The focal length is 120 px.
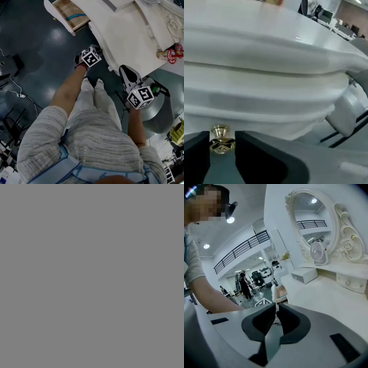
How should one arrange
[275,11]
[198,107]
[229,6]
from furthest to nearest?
[275,11] > [229,6] > [198,107]

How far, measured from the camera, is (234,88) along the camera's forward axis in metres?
0.091

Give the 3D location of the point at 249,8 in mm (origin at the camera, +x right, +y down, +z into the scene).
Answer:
(-28, -115, 144)

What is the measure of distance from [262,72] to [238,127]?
55 mm

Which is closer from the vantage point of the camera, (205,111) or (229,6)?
(205,111)

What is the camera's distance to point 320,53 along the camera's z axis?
129 millimetres

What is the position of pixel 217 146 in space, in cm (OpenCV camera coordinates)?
(-4.6, 5.0, 9.5)

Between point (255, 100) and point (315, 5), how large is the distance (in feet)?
13.204

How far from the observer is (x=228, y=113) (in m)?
0.098

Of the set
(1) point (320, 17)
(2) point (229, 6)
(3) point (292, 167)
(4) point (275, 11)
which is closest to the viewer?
(3) point (292, 167)

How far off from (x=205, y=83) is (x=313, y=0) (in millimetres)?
4046

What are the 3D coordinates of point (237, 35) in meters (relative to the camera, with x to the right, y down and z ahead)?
(-0.027, -0.043, 0.083)

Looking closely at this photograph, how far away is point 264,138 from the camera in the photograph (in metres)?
0.092

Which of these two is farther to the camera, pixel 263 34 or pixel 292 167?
pixel 263 34

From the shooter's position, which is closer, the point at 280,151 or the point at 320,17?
the point at 280,151

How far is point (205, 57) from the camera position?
78mm

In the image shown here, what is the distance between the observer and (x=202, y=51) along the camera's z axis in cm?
7.5

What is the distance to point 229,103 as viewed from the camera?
0.307ft

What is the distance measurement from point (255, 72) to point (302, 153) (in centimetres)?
6.9

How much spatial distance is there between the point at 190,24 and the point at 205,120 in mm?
83

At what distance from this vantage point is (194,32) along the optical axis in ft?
0.217

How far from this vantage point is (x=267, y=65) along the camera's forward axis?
0.105 meters
